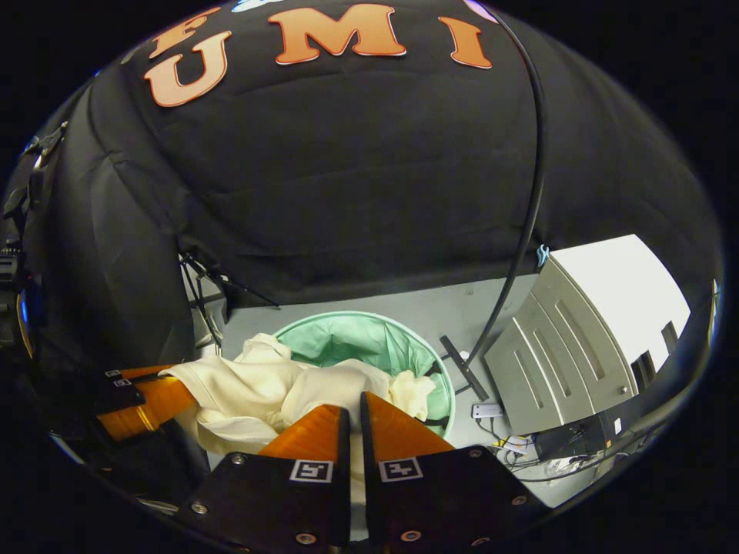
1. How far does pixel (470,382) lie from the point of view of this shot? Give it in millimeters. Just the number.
754
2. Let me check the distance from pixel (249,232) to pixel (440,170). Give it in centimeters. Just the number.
72.3
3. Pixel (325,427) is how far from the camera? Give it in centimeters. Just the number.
10.1
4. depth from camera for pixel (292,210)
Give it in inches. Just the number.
30.8
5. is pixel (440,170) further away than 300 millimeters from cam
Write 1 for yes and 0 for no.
1
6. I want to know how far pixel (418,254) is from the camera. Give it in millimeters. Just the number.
990
